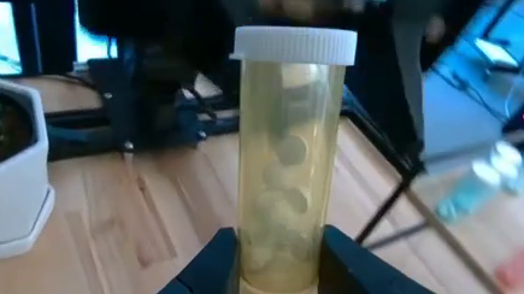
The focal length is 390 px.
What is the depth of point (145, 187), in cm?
50.3
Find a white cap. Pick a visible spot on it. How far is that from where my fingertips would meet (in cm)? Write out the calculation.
Where the fingertips would meet: at (277, 243), depth ≈ 10.9 cm
White cap: at (265, 43), depth ≈ 8.7 cm
Forward = object depth − fingertip depth = 8.7 − 10.9 = -2.2 cm
Right of the fingertips ≈ -0.5 cm
Down from the fingertips ≈ -4.8 cm
Total distance = √(forward² + right² + down²) = √((-2.2)² + (-0.5)² + (-4.8)²) = 5.3 cm
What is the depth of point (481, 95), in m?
2.888
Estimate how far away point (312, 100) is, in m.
0.088
